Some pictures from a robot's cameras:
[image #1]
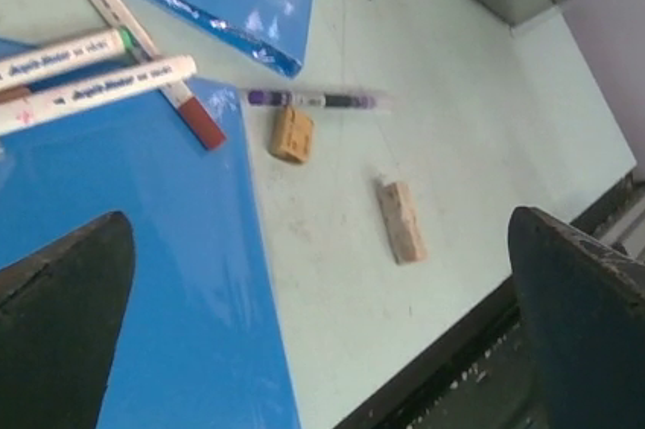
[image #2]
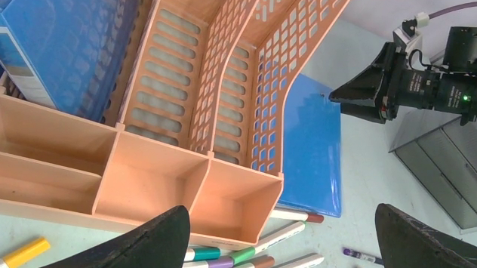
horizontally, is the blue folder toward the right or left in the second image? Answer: right
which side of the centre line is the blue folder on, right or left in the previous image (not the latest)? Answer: left
